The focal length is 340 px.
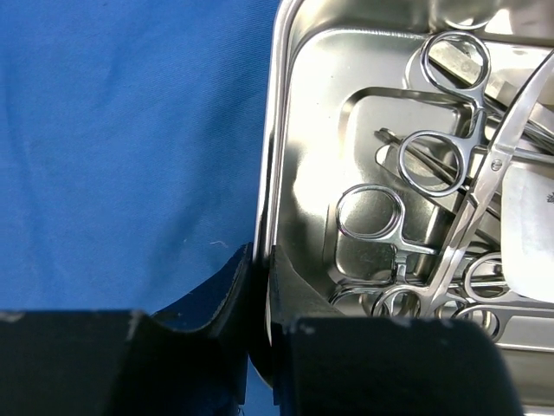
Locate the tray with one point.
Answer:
(286,121)

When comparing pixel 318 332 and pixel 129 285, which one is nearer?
pixel 318 332

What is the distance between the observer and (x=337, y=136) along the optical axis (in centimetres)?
15.5

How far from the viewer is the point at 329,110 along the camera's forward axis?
15.3 cm

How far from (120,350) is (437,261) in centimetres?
15.3

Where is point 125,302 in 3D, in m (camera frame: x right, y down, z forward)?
(-0.074, 0.044, 0.167)

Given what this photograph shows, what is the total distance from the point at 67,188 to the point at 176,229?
5.4cm

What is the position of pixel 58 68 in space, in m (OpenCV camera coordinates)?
(-0.098, -0.065, 0.153)

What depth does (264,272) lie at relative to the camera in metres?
0.129

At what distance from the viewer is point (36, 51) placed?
0.152 meters

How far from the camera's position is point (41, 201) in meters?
0.160

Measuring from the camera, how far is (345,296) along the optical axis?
16.5 cm

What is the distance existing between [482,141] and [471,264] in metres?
0.056

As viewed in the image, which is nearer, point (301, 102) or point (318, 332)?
point (318, 332)

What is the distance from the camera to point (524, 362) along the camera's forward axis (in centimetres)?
16.6

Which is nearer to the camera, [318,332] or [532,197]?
[318,332]

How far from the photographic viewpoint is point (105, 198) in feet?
0.527

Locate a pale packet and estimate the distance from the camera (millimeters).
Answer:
(530, 227), 144 millimeters

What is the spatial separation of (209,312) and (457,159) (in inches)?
5.03
